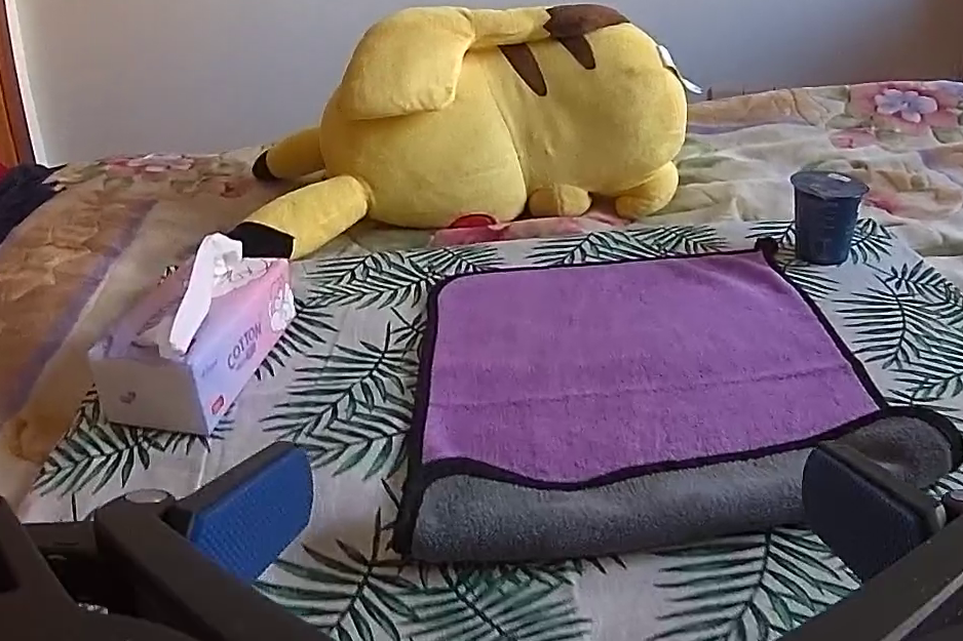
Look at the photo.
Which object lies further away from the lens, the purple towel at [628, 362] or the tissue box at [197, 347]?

The purple towel

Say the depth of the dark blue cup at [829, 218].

60.1 centimeters

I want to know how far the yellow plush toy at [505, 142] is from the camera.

74.2 centimeters

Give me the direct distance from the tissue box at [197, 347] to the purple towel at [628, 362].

27.0 centimeters

